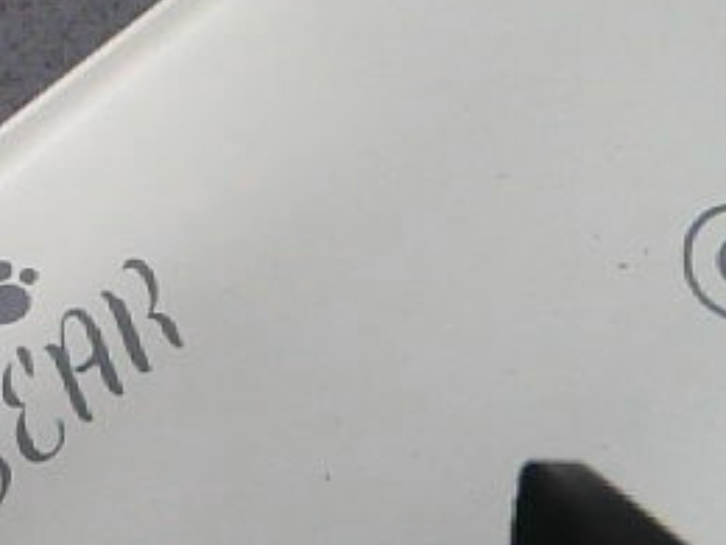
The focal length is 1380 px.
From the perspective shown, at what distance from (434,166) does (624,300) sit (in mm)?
65

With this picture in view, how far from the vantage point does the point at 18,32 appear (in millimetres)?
420

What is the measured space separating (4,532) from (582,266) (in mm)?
176

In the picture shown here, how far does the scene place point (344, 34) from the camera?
1.376 feet

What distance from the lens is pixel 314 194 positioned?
403 mm

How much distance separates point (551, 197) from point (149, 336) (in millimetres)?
122

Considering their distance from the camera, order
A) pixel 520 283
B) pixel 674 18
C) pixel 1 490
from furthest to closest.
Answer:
pixel 674 18 > pixel 520 283 > pixel 1 490

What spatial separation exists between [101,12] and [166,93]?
38 millimetres

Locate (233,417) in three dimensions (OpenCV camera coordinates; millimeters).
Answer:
(-36, 40, 381)

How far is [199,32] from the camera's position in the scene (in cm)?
41.7

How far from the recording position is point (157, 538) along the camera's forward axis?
1.212ft

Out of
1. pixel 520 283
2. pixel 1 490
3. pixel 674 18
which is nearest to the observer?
pixel 1 490

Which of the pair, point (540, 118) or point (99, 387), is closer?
point (99, 387)

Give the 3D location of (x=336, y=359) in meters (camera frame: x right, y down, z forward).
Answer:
(-0.008, 0.024, 0.388)

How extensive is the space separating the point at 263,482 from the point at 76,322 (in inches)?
2.74

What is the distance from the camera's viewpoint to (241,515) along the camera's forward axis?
1.222ft

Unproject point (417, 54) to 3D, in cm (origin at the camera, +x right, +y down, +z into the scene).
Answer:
(1.6, -6.6, 41.9)

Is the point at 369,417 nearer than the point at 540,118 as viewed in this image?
Yes

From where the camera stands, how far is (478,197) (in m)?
0.405

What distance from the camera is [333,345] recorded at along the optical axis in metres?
0.389

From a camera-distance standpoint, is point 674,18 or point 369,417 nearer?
point 369,417

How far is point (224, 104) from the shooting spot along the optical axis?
0.410 metres

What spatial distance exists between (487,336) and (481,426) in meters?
0.025
